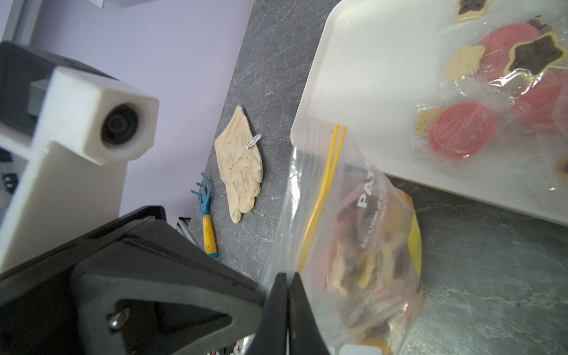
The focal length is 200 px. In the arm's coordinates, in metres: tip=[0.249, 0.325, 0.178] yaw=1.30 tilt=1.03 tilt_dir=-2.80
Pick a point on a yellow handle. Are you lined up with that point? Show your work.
Yellow handle: pixel (208, 228)
Where the gripper would land if lowered straight down: (395, 264)
Offset right in the picture ≈ -0.395 m
Offset up in the picture ≈ 0.047 m
Picture right, in the arm's axes = (cos(yaw), sin(yaw)) = (cos(1.30), sin(1.30)) = (0.267, 0.964)
Picture up, in the arm's axes = (-sin(yaw), cos(yaw)) = (-0.964, 0.267)
Move = offset right × picture right + offset up × picture up = -0.395 × (0.267, 0.964) + 0.047 × (-0.964, 0.267) = (-0.151, -0.368) m
Goal = tip + move = (0.249, 0.325) + (-0.151, -0.368) = (0.098, -0.043) m
Distance to move = √((-0.151)² + (-0.368)²) = 0.398 m
Lined up (within 0.02 m)? 0.398 ≥ 0.02, so no
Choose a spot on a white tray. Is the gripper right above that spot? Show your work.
White tray: pixel (373, 73)
Where the gripper would land if lowered straight down: (395, 264)
Offset right in the picture ≈ 0.008 m, ignoring height (the point only appears left of the landing spot because of the viewpoint)
Offset up in the picture ≈ 0.221 m
Picture right, in the arm's axes = (cos(yaw), sin(yaw)) = (cos(1.30), sin(1.30)) = (0.267, 0.964)
Picture up, in the arm's axes = (-sin(yaw), cos(yaw)) = (-0.964, 0.267)
Move = offset right × picture right + offset up × picture up = 0.008 × (0.267, 0.964) + 0.221 × (-0.964, 0.267) = (-0.211, 0.067) m
Goal = tip + move = (0.249, 0.325) + (-0.211, 0.067) = (0.038, 0.392) m
Distance to move = √((-0.211)² + 0.067²) = 0.221 m
Lined up (within 0.02 m)? 0.221 ≥ 0.02, so no
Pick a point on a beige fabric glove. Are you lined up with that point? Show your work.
Beige fabric glove: pixel (239, 161)
Where the gripper would land if lowered straight down: (395, 264)
Offset right in the picture ≈ -0.287 m
Offset up in the picture ≈ 0.177 m
Picture right, in the arm's axes = (cos(yaw), sin(yaw)) = (cos(1.30), sin(1.30)) = (0.267, 0.964)
Picture up, in the arm's axes = (-sin(yaw), cos(yaw)) = (-0.964, 0.267)
Move = offset right × picture right + offset up × picture up = -0.287 × (0.267, 0.964) + 0.177 × (-0.964, 0.267) = (-0.247, -0.229) m
Goal = tip + move = (0.249, 0.325) + (-0.247, -0.229) = (0.002, 0.096) m
Distance to move = √((-0.247)² + (-0.229)²) = 0.337 m
Lined up (within 0.02 m)? 0.337 ≥ 0.02, so no
